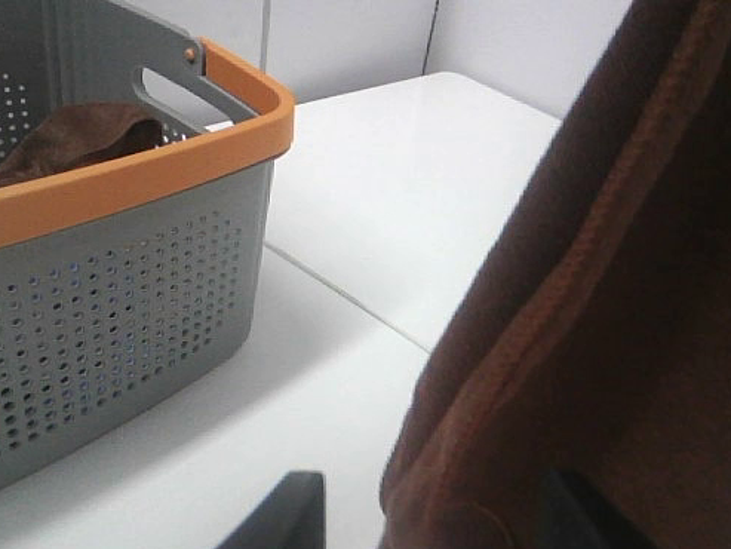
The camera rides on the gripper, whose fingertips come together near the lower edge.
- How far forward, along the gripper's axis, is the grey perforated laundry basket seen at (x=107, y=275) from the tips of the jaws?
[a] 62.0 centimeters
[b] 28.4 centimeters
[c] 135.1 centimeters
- b
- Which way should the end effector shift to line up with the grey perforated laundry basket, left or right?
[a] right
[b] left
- b
